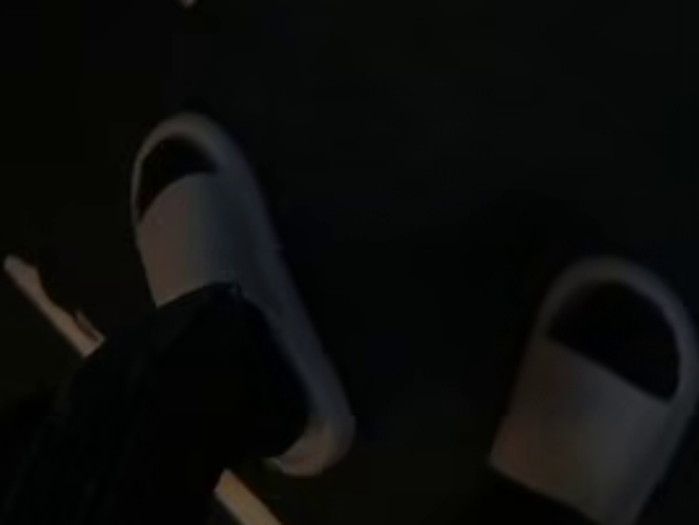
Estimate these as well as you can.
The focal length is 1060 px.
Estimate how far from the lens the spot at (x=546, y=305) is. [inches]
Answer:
25.2 in.
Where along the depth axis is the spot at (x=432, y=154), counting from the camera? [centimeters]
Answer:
65.8 cm.
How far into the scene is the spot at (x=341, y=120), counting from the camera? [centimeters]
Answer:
68.4 cm.
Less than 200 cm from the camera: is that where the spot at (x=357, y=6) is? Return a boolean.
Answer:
True
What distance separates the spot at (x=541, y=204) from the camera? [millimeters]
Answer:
632 mm.
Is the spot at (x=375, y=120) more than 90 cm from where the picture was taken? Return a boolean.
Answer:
False
